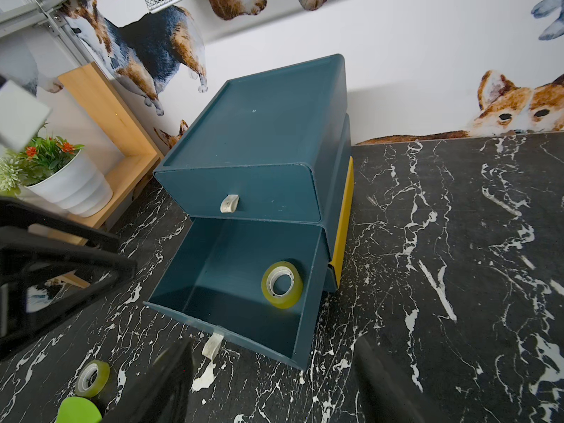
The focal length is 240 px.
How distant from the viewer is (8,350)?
0.137m

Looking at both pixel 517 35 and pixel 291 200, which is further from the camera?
pixel 517 35

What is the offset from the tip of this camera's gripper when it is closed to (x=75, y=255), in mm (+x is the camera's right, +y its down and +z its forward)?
(-144, -23, 67)

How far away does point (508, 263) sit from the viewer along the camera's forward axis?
12.28 inches

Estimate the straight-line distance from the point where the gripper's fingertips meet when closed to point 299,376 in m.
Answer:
0.249

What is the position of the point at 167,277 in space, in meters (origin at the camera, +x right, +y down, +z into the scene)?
(-0.146, 0.079, 0.295)

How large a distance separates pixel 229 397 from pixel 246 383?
27 millimetres

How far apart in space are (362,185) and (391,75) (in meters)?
0.198

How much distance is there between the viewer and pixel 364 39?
430 mm

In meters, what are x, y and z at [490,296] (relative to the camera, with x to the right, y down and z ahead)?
(0.253, 0.096, 0.295)

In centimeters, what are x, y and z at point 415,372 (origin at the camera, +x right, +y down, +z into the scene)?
(15.0, 16.9, 26.9)

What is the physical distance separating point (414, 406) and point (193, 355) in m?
0.368

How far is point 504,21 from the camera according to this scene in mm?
370

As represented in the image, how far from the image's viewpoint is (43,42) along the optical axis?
0.555 metres

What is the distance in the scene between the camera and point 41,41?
0.552 m

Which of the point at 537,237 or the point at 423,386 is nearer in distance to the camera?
the point at 423,386

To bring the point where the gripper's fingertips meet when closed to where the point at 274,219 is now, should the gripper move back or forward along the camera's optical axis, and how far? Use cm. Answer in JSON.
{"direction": "forward", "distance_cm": 16.9}

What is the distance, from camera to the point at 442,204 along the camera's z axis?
39.0 cm

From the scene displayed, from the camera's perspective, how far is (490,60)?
399 mm

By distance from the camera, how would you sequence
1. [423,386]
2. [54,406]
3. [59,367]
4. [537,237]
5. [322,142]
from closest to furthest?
1. [322,142]
2. [423,386]
3. [537,237]
4. [54,406]
5. [59,367]

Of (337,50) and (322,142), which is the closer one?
(322,142)

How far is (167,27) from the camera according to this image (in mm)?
523

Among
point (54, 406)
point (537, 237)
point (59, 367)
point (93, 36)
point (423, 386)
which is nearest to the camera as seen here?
point (423, 386)

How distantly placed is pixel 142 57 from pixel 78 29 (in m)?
0.176

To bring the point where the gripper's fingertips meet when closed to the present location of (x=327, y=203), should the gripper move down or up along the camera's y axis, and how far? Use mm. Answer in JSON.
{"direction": "up", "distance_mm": 59}

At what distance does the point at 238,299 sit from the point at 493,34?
20.95 inches

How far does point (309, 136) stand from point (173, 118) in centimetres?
64.2
